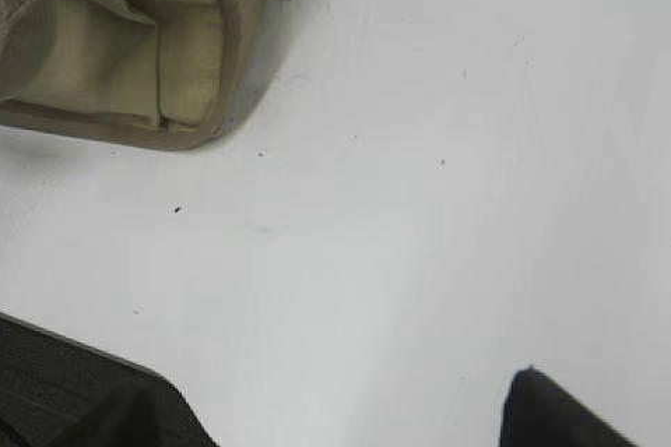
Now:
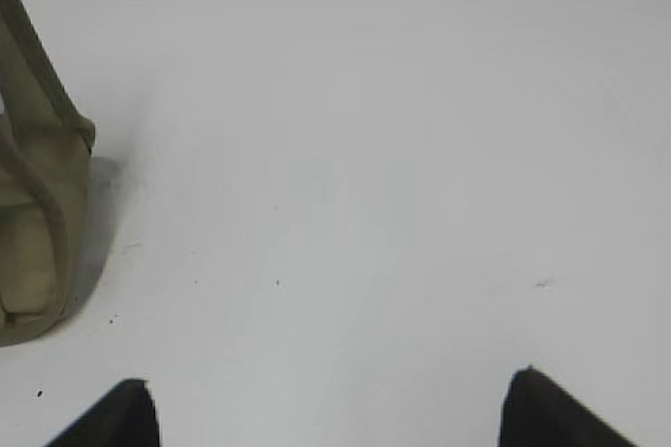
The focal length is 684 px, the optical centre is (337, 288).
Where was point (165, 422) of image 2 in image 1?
[291, 277]
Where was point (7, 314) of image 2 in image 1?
[162, 118]
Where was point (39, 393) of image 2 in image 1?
[177, 209]
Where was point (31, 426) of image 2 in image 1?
[162, 240]
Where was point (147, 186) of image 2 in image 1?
[330, 11]
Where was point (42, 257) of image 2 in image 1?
[209, 67]
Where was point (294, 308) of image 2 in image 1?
[454, 195]
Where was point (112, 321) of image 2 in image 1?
[261, 155]
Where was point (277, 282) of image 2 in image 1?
[443, 162]
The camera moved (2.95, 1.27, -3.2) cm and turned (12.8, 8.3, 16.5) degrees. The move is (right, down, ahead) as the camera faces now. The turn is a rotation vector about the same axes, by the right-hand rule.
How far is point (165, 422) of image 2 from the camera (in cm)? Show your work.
Match in image 1: (291, 277)
Lens distortion: small
Without the rotation = (291, 277) rotated by (-12.8, -8.3, -16.5) degrees = (210, 460)
Disparity in x = 210 - 165 = 45 px
Pixels from centre = 210 - 337 = -127 px
Depth = (focal length · move right - pixels from centre · move ahead) / disparity = (684 · 2.95 - (-127) · (-3.2)) / 45 = (2017.8 - 406.4) / 45 = 1611.4 / 45 = 35.8 cm
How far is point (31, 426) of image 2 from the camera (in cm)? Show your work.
Match in image 1: (162, 240)
Lens distortion: small
Without the rotation = (162, 240) rotated by (-12.8, -8.3, -16.5) degrees = (64, 464)
Disparity in y = 464 - 426 = 38 px
Pixels from centre = 464 - 288 = 176 px
Depth = (focal length · move down - pixels from centre · move ahead) / disparity = (684 · 1.27 - 176 · (-3.2)) / 38 = (868.68 - (-563.2)) / 38 = 1431.88 / 38 = 37.7 cm
